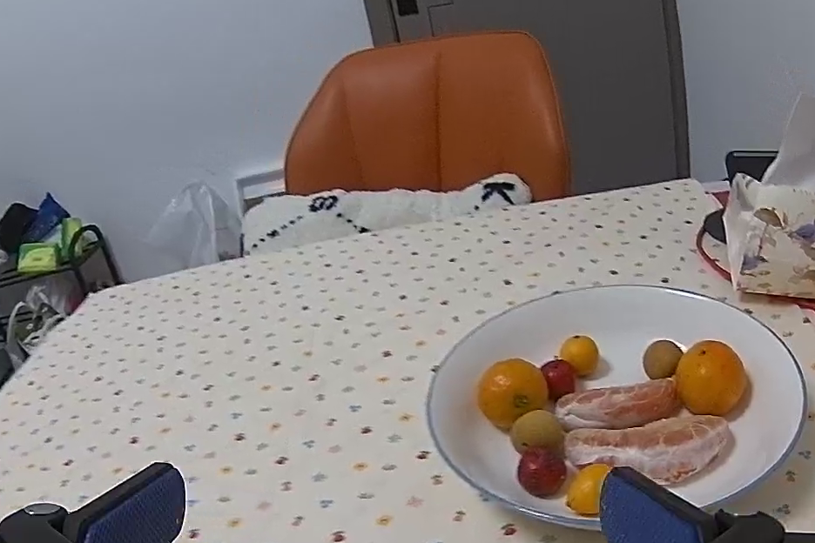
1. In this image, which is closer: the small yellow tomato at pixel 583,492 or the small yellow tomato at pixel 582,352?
small yellow tomato at pixel 583,492
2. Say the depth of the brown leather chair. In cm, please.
95.9
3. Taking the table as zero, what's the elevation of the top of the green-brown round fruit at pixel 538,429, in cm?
2.7
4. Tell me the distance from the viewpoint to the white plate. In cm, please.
40.5
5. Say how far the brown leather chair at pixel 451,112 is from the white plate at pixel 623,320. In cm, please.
63.9
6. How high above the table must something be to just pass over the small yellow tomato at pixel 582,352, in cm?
2.6
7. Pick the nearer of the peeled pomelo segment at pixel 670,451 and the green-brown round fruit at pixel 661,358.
peeled pomelo segment
